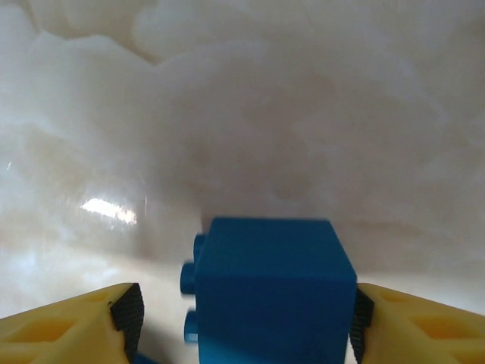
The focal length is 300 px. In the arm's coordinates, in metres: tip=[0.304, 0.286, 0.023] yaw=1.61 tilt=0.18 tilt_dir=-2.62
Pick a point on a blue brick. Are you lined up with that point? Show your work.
Blue brick: pixel (271, 280)
Spot straight below the gripper: (244, 297)
Offset right in the image ≈ 0.008 m
Offset up in the image ≈ 0.019 m
Image right, in the arm's axes = (cos(yaw), sin(yaw)) = (cos(1.61), sin(1.61)) = (-0.039, 0.999)
Image up, in the arm's axes = (-sin(yaw), cos(yaw)) = (-0.999, -0.039)
Move = offset right × image right + offset up × image up = 0.008 × (-0.039, 0.999) + 0.019 × (-0.999, -0.039) = (-0.019, 0.007) m
Goal = tip + move = (0.304, 0.286) + (-0.019, 0.007) = (0.285, 0.293) m
Distance to move = √((-0.019)² + 0.007²) = 0.02025 m
Lined up (within 0.02 m)? 0.02025 ≥ 0.02, so no
